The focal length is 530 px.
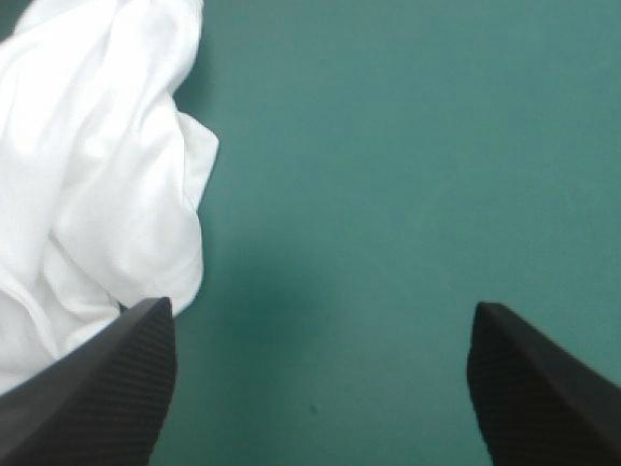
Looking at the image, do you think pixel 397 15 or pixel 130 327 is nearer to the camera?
pixel 130 327

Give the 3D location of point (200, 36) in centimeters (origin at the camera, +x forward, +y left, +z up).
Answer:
(29.5, 6.2, 11.1)

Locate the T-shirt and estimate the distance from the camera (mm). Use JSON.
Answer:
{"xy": [82, 179], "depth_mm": 274}

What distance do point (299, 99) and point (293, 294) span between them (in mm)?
115

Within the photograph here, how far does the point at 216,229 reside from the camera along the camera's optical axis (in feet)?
0.992

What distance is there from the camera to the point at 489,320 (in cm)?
11.0

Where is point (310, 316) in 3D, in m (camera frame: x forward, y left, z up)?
(0.306, 0.000, -0.048)

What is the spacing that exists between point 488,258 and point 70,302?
234mm

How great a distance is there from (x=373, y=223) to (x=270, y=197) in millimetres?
63

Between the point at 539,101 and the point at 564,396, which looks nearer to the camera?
the point at 564,396

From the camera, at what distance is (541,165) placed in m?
0.330

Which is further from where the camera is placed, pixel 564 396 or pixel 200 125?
pixel 200 125

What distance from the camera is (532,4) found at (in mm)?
338

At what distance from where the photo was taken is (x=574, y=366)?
0.092 m

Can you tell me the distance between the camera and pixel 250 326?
0.990ft

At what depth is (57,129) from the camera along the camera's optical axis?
10.40 inches

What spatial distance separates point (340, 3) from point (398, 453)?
26.7 centimetres

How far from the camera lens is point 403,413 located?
1.016ft
